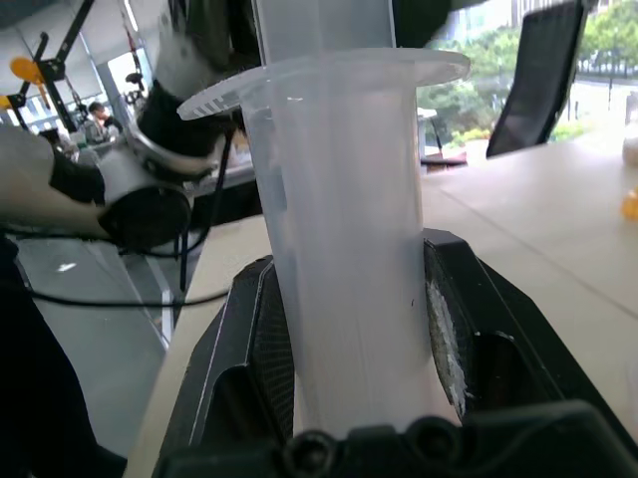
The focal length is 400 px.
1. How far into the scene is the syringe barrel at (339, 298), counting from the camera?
7.9 cm
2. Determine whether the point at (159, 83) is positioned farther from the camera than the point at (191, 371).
yep
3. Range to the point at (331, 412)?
8.8 cm
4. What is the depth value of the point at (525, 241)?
43.5 cm
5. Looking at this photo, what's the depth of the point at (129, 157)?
29.1 cm
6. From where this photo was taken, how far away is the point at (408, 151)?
7.7 cm
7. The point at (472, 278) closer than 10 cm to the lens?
yep
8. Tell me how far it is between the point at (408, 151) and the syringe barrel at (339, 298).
3.2 cm
